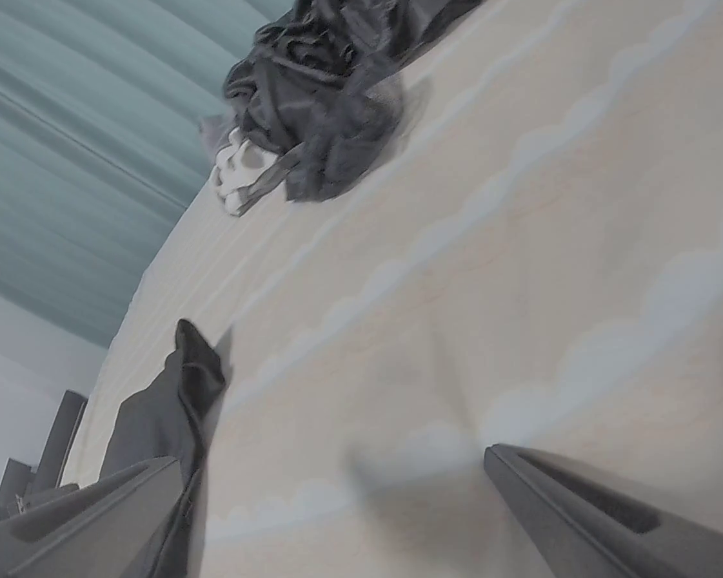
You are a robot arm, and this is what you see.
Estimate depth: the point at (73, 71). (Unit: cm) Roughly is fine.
98 centimetres
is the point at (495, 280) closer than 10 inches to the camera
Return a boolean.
true
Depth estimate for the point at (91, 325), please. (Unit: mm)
1940 millimetres
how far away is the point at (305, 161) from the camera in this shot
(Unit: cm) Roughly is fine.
22 centimetres
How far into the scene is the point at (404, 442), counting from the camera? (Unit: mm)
101 millimetres
